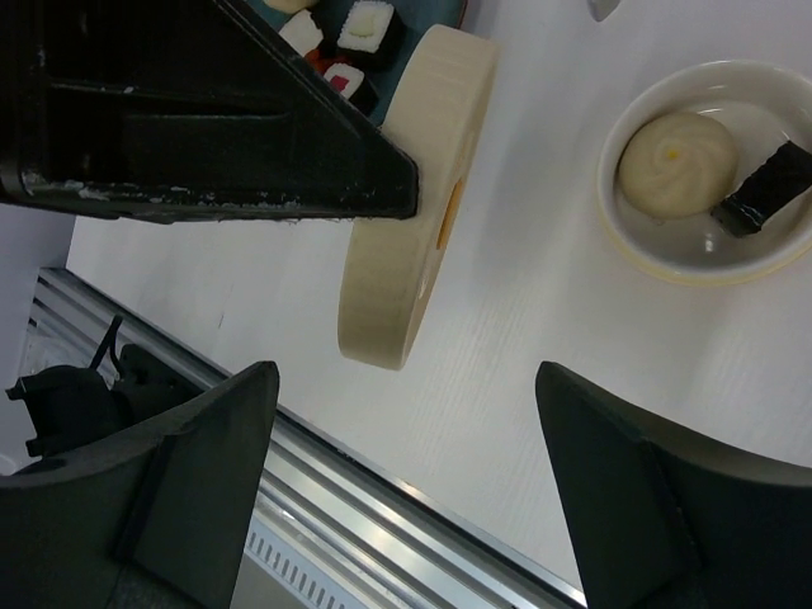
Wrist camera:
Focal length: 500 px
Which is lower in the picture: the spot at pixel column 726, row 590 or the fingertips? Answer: In the picture, the spot at pixel column 726, row 590 appears lower than the fingertips.
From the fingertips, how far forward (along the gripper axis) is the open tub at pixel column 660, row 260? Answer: Along where the gripper points, the separation between its tips and the open tub at pixel column 660, row 260 is 104 millimetres.
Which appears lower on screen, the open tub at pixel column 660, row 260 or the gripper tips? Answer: In the frame, the gripper tips appear lower than the open tub at pixel column 660, row 260.
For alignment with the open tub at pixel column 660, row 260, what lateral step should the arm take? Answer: The side-to-side move that centers the gripper on the open tub at pixel column 660, row 260 is 132 millimetres to the right.
